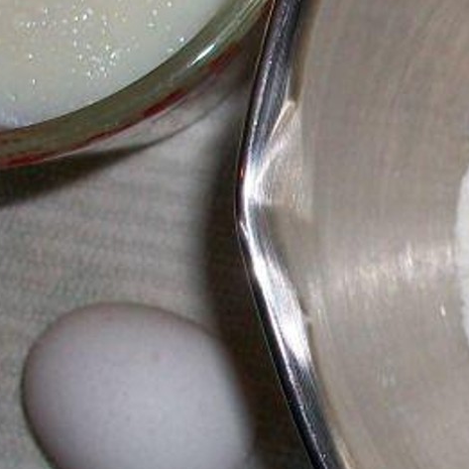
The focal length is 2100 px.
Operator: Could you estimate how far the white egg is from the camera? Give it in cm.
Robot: 45.8
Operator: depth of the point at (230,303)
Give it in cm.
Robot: 48.3
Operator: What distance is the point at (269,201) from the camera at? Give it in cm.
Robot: 40.6
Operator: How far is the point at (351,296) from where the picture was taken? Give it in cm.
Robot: 43.4
